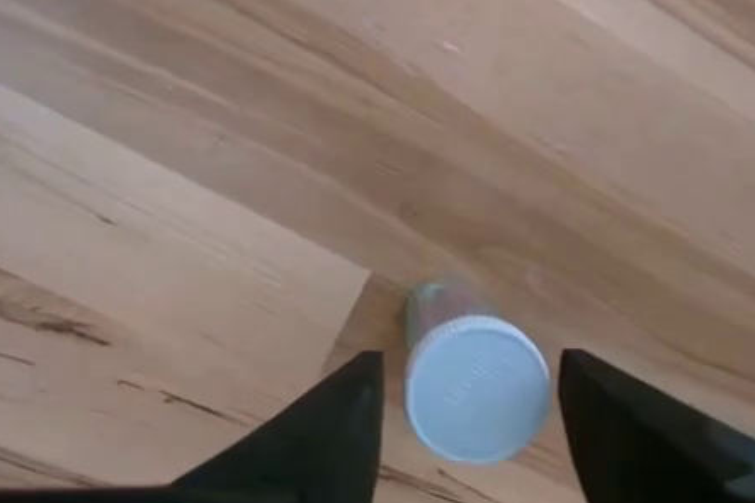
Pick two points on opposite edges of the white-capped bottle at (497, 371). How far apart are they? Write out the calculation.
True size ≈ 2.5 cm
Edge pixels: (405, 369), (548, 373)
Size in pixels = √((548 − 405)² + (373 − 369)²) = 143 px
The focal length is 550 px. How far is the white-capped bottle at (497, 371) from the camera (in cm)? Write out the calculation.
Depth = focal length × true size ÷ size in pixels = 550 × 2.5 ÷ 143 = 9.6 cm
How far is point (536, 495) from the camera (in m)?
0.168
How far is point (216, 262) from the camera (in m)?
0.149
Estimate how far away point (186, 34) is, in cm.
13.9
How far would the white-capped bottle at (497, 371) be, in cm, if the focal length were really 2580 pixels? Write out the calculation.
Depth = focal length × true size ÷ size in pixels = 2580 × 2.5 ÷ 143 = 45.1 cm
